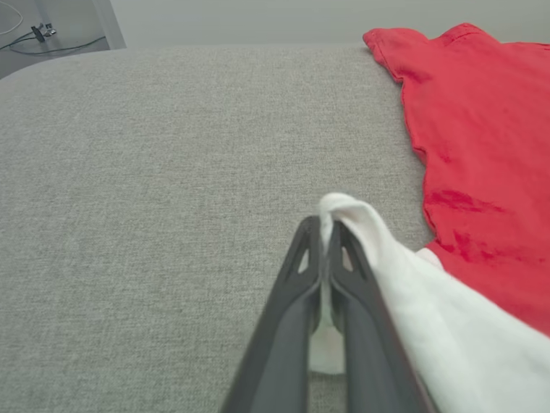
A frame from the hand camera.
From where the picture was taken, pixel (82, 224) is about 203 mm away.
Pixel (56, 26) has a depth from the camera of 1409 mm.
From where the picture was taken, pixel (106, 184) is about 222 mm away.
The distance separating pixel (106, 184) and pixel (82, 224) is roughly 30 mm.
Pixel (106, 32) is at a depth of 616 mm.
Between pixel (184, 88) and pixel (502, 267), the one that comes first in depth is pixel (502, 267).
